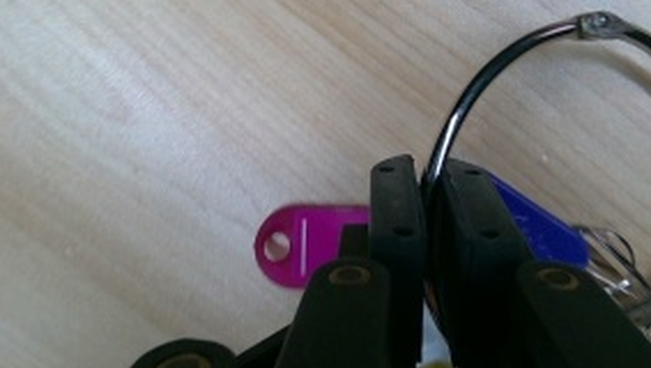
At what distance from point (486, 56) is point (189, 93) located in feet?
0.25

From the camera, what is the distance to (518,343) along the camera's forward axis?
2.68 inches

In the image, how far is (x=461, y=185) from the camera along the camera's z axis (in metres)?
0.09

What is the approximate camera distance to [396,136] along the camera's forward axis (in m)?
0.13

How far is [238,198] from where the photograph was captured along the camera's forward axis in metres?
0.14

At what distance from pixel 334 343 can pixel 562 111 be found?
9.7 cm

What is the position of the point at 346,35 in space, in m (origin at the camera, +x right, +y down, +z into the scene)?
(0.006, -0.038, 0.127)

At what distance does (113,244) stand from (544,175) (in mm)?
118

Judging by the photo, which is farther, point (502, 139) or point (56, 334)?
point (56, 334)

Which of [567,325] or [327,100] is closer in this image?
[567,325]

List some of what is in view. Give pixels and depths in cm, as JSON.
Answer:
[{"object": "blue tag", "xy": [534, 219], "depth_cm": 12.6}, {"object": "magenta tag", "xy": [300, 240], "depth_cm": 13.2}]

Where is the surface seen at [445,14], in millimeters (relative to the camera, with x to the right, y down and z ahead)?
(30, -43, 123)

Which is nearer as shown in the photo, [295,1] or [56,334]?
[295,1]

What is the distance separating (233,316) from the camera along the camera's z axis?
144 mm

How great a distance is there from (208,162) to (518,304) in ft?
0.30

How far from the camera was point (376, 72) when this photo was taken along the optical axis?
0.13 m

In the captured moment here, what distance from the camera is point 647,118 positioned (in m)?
0.12

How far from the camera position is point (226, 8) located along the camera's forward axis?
5.05 inches
